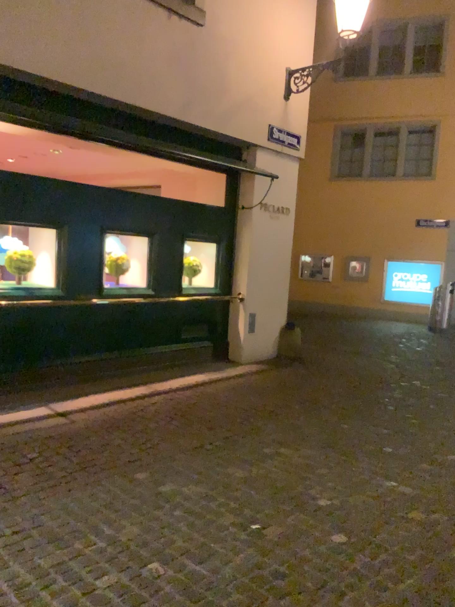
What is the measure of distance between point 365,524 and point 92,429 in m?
2.38

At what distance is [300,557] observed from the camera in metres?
2.62

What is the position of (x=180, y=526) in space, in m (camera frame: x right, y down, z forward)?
(-0.26, 1.29, 2.87)

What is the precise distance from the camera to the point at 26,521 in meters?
2.86

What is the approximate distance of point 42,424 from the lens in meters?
4.32

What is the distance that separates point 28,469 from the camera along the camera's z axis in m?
3.52

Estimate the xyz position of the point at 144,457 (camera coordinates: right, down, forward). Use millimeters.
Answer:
(-617, 1208, 3822)

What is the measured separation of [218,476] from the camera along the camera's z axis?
3.55 m

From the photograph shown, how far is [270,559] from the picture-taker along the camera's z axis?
2.58m

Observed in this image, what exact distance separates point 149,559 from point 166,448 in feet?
4.93

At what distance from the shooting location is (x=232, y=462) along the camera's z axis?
150 inches

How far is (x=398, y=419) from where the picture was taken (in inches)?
194

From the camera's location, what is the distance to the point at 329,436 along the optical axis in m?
4.45

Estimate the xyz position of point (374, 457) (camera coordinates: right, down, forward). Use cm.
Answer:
(116, 126, 400)
